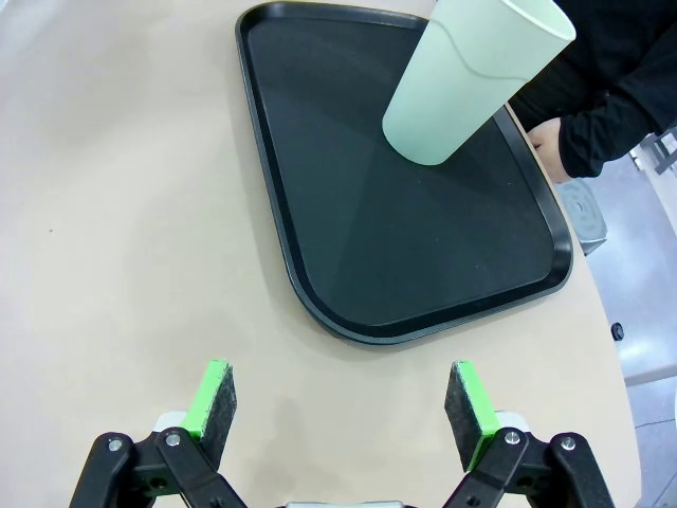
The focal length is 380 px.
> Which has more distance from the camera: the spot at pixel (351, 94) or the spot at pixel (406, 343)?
The spot at pixel (351, 94) sits farther back.
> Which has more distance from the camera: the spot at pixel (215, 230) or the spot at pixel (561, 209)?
The spot at pixel (561, 209) sits farther back.
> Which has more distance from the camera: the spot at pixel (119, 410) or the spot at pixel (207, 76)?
The spot at pixel (207, 76) sits farther back.
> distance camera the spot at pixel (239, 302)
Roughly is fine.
Its depth is about 230 millimetres.
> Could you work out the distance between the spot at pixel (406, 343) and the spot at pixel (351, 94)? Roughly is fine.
216 millimetres
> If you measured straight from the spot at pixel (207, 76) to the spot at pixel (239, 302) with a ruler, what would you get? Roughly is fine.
Approximately 200 millimetres.
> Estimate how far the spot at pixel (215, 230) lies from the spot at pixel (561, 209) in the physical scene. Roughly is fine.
It comes to 313 millimetres.
